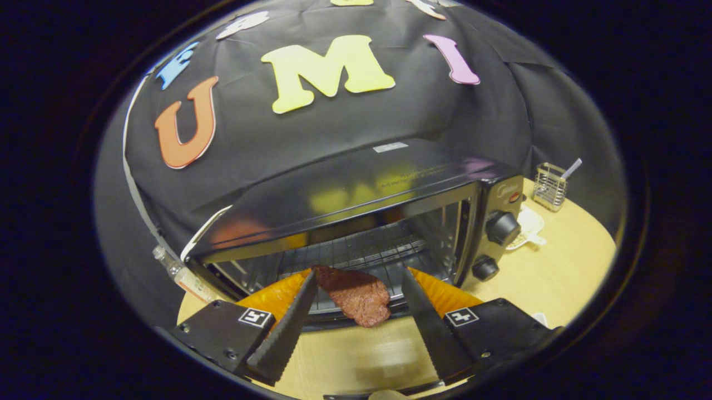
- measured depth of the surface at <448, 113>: 453 millimetres
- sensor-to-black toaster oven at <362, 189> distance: 139 millimetres
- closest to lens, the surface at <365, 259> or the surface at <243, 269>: the surface at <243, 269>
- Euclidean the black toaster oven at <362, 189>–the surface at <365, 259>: 160 millimetres
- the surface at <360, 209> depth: 109 millimetres
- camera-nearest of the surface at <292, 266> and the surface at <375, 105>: the surface at <292, 266>
